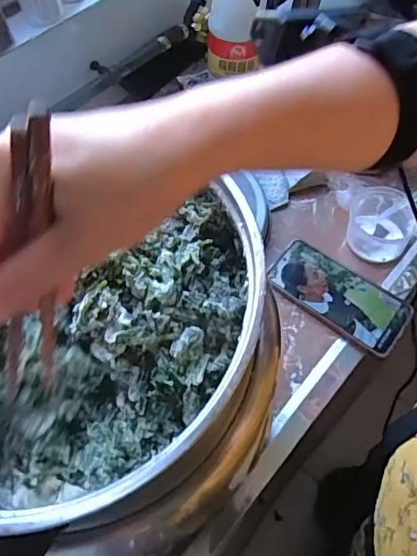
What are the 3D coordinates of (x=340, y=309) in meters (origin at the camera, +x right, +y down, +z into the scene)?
(0.155, 0.033, 0.579)

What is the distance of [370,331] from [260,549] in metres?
0.82

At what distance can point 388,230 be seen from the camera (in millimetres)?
631

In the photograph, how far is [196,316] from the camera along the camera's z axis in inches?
12.14

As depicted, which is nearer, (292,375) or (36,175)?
(36,175)

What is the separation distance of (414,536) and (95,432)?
249mm

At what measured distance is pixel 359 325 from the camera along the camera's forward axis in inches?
22.36

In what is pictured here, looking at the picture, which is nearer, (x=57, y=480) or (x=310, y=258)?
(x=57, y=480)

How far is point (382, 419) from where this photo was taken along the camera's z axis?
1225 mm

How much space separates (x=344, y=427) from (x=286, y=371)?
75.5 centimetres

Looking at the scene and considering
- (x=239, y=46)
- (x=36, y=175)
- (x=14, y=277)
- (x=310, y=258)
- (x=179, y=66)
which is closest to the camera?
(x=36, y=175)

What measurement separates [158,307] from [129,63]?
1.826ft

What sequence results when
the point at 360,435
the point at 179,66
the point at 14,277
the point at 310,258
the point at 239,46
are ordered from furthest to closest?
the point at 360,435, the point at 179,66, the point at 239,46, the point at 310,258, the point at 14,277

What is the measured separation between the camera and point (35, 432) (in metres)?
0.31

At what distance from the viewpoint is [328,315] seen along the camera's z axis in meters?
0.58

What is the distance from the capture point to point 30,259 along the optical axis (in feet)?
0.65

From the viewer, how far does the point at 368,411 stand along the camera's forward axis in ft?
4.02

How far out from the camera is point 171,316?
305 mm

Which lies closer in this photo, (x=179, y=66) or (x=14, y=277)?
(x=14, y=277)

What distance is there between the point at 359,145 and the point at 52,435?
0.805 ft

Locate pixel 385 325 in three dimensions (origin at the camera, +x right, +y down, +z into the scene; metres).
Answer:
(0.202, 0.050, 0.567)

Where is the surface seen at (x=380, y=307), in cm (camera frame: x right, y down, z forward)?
(20.0, 3.1, 57.5)

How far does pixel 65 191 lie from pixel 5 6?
2.020 ft
